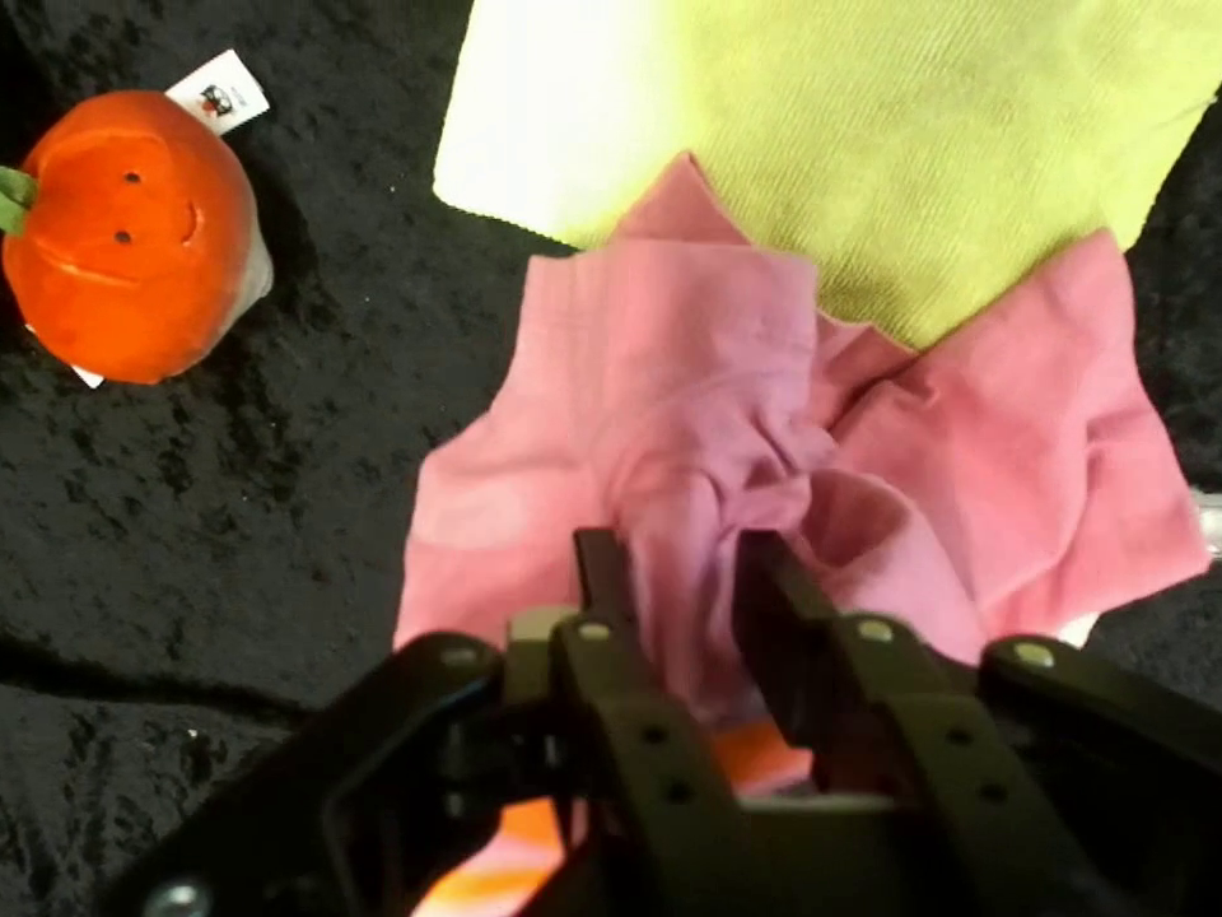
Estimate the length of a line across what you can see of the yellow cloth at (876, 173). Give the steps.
True size ≈ 20.9 cm
Edges: (435, 173), (1165, 173)
Size in pixels = 1165 − 435 = 730 px
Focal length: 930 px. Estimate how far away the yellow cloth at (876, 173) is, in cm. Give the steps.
Distance = focal length × true size ÷ size in pixels = 930 × 20.9 ÷ 730 = 26.6 cm
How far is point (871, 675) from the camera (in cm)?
11.5
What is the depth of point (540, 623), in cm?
14.1
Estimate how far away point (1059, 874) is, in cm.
7.5
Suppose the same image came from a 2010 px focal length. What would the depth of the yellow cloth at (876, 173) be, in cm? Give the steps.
Distance = focal length × true size ÷ size in pixels = 2010 × 20.9 ÷ 730 = 57.5 cm
